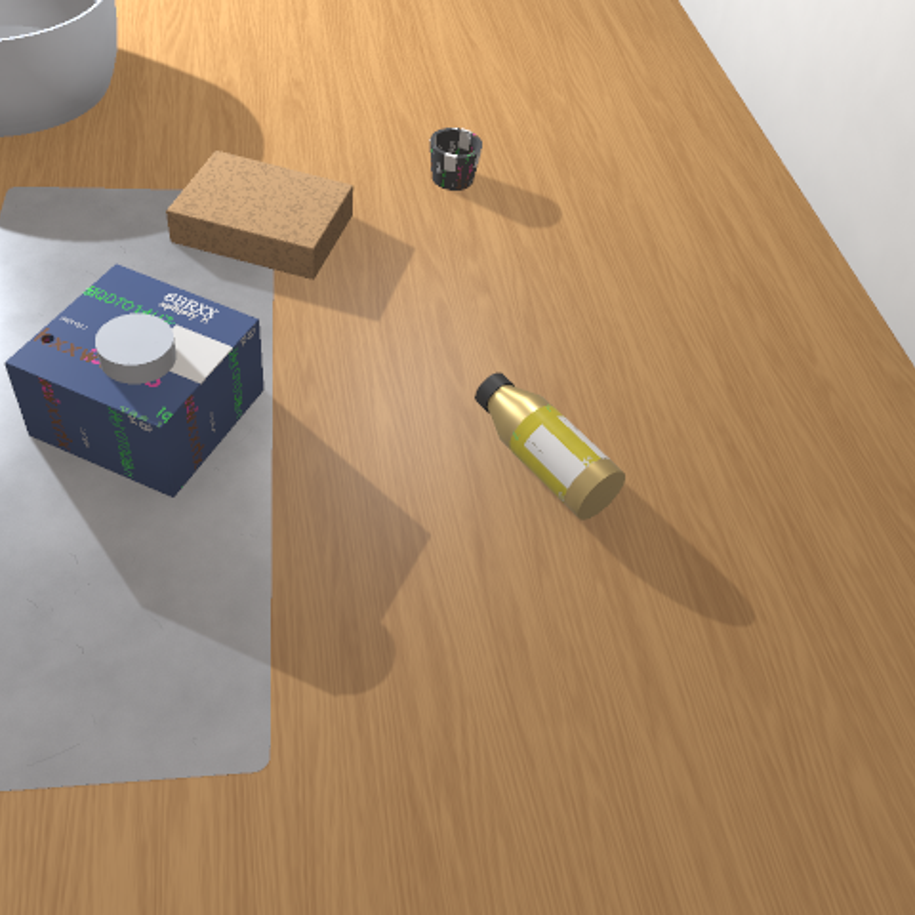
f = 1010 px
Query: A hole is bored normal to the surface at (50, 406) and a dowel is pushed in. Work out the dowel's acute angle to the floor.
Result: 0°
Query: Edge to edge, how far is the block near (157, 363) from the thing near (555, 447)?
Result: 0.164 m
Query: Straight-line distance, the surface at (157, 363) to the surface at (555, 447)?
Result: 0.281 m
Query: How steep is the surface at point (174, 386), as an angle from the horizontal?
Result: 0°
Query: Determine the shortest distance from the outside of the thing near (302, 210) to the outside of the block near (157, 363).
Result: 0.120 m
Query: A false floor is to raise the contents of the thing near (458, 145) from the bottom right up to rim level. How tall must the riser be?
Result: 0.037 m
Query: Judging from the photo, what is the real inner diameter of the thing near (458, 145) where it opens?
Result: 0.043 m
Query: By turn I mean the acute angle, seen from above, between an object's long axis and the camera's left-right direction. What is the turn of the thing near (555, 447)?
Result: 52°
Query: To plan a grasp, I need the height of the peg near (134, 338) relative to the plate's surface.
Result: 0.018 m
